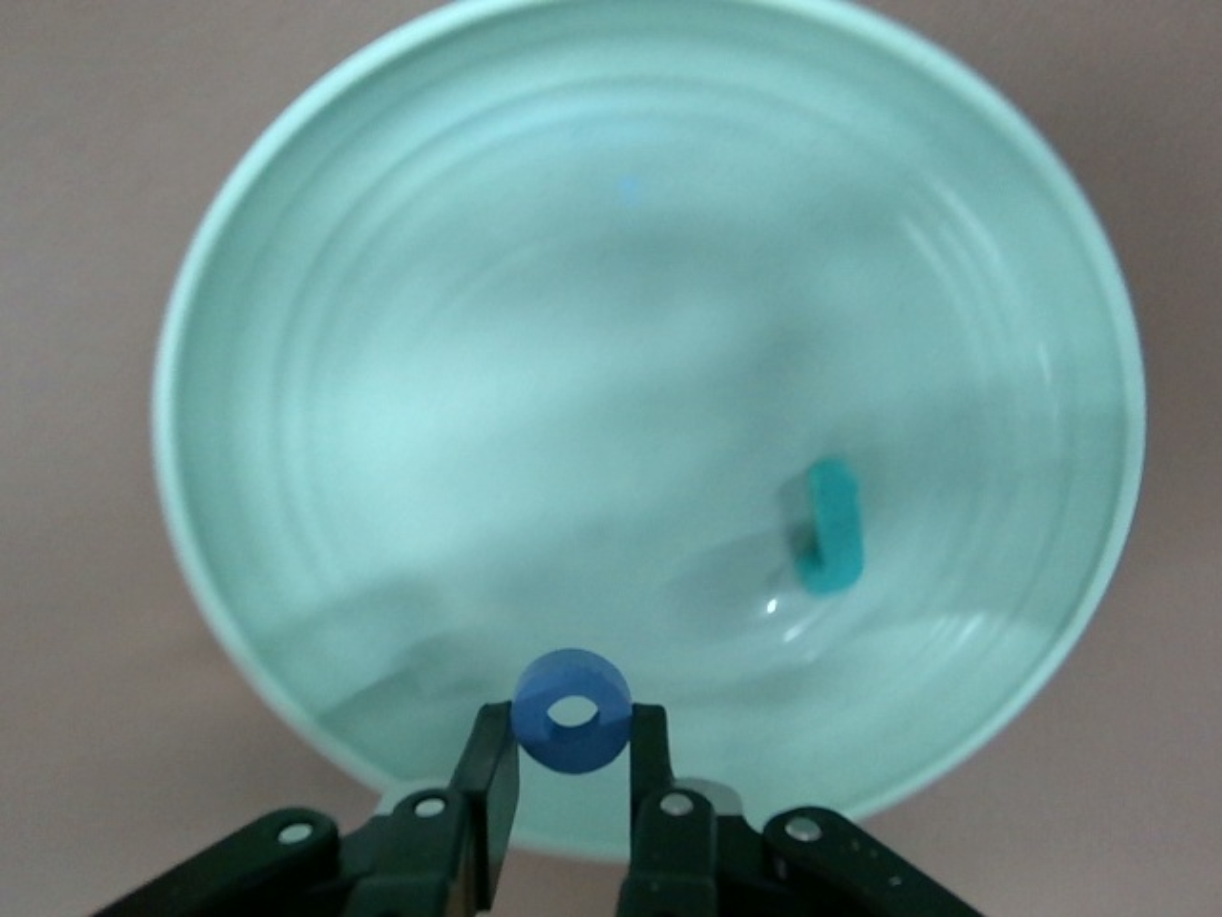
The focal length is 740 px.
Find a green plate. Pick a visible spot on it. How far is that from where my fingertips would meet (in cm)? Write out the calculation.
Where the fingertips would meet: pixel (570, 746), depth ~ 16.4 cm
Green plate: pixel (382, 287), depth ~ 15.1 cm
Ahead = object depth - fingertip depth = 15.1 - 16.4 = -1.3 cm
Right of the fingertips ~ -3.8 cm
Down from the fingertips ~ -9.9 cm
Straight-line distance = sqrt(ahead**2 + right**2 + down**2) = sqrt((-1.3)**2 + (-3.8)**2 + (-9.9)**2) = 10.7 cm
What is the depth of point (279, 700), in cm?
17.2
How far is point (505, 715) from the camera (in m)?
0.153
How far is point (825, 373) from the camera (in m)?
0.158
